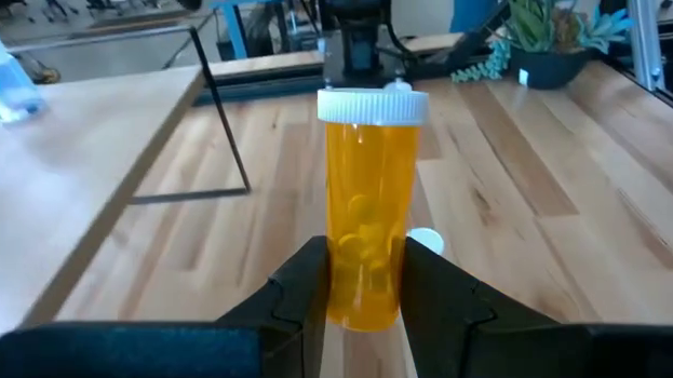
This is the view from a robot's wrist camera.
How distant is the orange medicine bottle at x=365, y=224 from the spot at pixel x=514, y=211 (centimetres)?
about 29.2 centimetres
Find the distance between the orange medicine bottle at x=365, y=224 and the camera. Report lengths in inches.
about 3.5 inches
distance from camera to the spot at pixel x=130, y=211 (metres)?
about 0.401 metres
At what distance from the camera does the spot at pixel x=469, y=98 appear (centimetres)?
about 49.5 centimetres
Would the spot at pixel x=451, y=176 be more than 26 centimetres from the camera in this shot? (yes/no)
yes
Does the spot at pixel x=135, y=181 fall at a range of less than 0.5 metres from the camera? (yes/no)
yes
